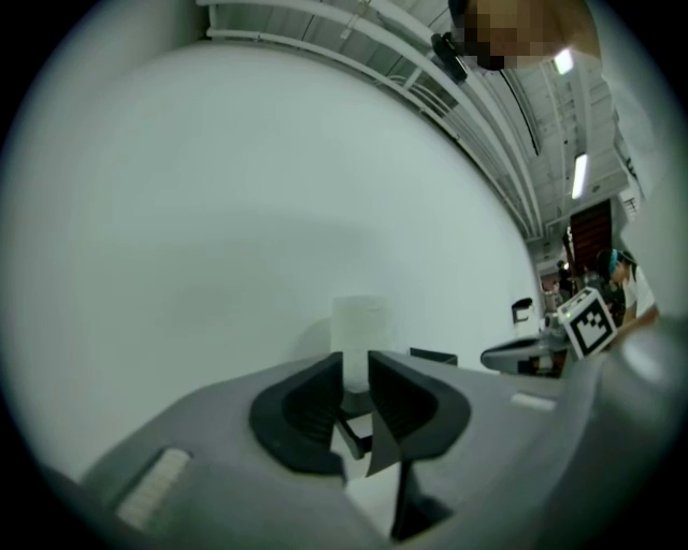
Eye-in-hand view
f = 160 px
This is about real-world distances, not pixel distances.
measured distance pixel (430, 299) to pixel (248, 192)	17.4 inches
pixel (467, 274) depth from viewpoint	19.8 inches
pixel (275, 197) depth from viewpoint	9.4 inches
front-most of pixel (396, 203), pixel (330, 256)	pixel (330, 256)
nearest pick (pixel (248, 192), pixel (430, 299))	pixel (248, 192)
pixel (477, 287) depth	20.8 inches
